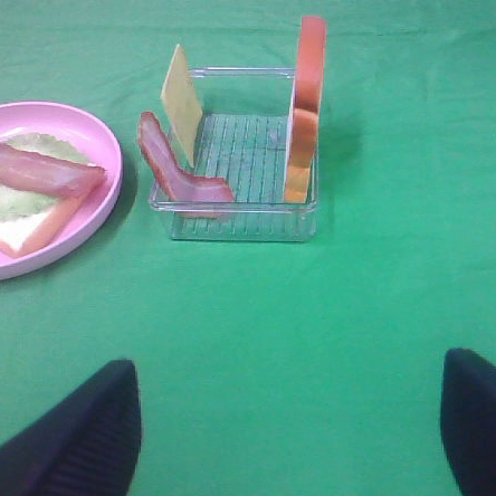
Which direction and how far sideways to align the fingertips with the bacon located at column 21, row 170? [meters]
left by 0.219

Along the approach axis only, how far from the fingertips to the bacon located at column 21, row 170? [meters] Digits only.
0.383

